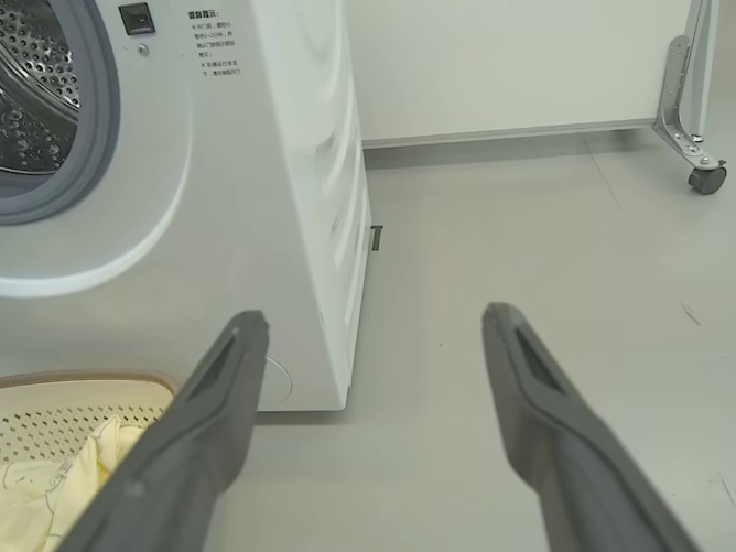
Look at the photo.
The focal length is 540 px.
[request] How far back from the lens is pixel [650, 426]? Tell me briefly.
[reply] Roughly 23.8 inches from the viewpoint.
[request] Please tell me the depth of the clothes at [25, 509] as seen from the camera. Tell me briefly.
[reply] It's roughly 20.0 inches from the lens.
[request] How far is pixel [450, 512] from where the picture was taken? Tell me briefly.
[reply] The camera is 21.8 inches from pixel [450, 512].
[request] How much farther from the camera is pixel [461, 324] than pixel [202, 305]? Tell me briefly.
[reply] Depth difference is 8.5 inches.
